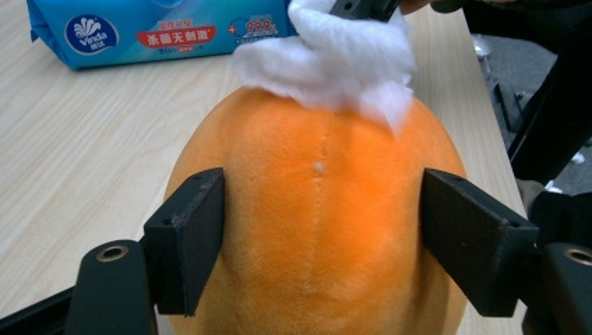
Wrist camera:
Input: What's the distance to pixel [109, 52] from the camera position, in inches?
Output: 9.4in
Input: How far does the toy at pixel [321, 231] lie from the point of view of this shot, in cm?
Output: 7.8cm
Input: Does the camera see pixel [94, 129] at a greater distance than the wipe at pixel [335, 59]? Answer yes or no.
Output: yes
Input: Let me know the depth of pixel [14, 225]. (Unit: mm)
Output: 170mm
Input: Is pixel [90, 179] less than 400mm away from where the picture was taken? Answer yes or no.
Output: yes
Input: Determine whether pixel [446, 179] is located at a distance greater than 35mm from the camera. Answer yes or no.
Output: yes
